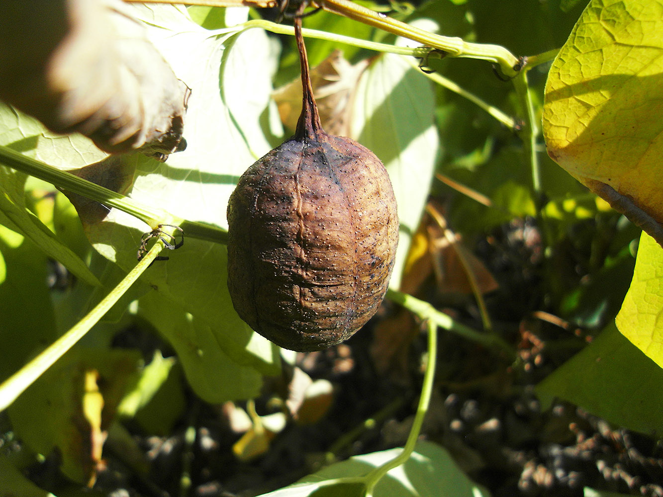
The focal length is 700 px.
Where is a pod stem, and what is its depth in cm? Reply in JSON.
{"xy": [308, 99], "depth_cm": 14.5}
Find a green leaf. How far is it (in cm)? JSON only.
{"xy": [203, 172], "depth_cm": 17.7}
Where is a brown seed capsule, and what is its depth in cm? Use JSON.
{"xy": [312, 236], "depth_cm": 13.9}
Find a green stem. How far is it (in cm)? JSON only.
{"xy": [330, 37], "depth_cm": 16.1}
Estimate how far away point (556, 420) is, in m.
0.23
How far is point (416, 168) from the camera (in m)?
0.22
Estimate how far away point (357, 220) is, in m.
0.14
